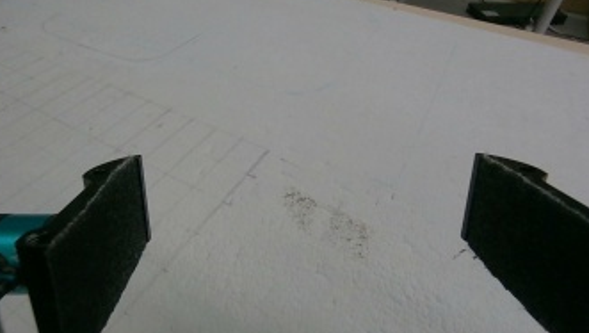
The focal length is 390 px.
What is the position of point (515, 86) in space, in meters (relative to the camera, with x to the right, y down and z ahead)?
(0.170, -0.062, 0.311)

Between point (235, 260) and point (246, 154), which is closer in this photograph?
point (235, 260)

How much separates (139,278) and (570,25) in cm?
244.1

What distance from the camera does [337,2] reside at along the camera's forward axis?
414 millimetres

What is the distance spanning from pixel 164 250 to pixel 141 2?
312 mm

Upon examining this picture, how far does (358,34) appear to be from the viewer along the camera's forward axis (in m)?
0.360

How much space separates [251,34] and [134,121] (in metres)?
0.152

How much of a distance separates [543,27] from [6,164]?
1979mm

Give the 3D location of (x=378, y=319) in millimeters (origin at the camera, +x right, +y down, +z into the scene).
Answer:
(35, 64, 165)

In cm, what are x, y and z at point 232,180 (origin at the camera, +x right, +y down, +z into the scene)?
(-3.5, 0.8, 21.6)

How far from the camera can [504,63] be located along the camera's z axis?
33.7cm

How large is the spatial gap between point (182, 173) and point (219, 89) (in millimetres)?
88

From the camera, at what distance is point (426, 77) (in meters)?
0.311

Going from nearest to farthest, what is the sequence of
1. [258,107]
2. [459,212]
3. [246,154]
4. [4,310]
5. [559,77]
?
[4,310]
[459,212]
[246,154]
[258,107]
[559,77]

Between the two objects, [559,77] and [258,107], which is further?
[559,77]

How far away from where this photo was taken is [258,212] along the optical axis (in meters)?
0.201

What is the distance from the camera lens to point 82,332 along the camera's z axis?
6.3 cm

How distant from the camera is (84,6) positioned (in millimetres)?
377

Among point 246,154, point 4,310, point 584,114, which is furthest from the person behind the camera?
point 584,114

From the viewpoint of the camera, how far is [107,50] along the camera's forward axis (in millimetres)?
312

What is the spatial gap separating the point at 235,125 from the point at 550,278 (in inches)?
7.94

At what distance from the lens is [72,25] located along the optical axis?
1.123 ft
